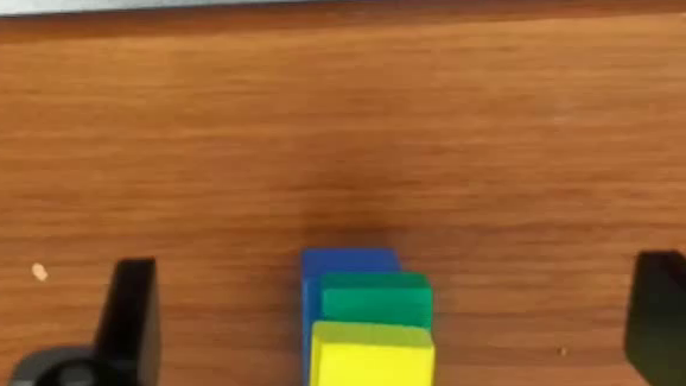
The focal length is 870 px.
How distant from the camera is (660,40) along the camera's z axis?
26.9cm

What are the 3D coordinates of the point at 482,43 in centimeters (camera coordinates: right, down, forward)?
(4.1, -4.5, 26.6)

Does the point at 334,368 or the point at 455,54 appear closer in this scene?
the point at 334,368

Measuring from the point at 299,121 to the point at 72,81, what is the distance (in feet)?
0.230

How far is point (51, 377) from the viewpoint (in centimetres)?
11.0

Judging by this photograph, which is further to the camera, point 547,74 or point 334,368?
point 547,74

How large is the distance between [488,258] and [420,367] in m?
0.062

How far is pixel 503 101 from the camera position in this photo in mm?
270

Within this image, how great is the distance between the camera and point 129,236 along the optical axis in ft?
0.886

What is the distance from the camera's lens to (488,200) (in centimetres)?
27.6

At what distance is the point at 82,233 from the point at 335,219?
80 mm

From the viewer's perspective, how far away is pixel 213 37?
0.847 feet

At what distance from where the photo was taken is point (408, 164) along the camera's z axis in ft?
0.892

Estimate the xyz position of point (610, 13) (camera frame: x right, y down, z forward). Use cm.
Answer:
(7.8, -5.3, 26.8)

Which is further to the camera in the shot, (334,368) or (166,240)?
(166,240)

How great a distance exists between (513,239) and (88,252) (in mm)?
134

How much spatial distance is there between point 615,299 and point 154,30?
0.548 ft

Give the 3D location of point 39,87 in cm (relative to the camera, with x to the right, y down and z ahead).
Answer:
(-9.2, -3.2, 25.7)

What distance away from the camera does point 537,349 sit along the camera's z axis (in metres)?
0.289

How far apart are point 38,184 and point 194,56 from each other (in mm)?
64

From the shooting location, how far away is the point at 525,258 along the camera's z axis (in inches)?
11.09
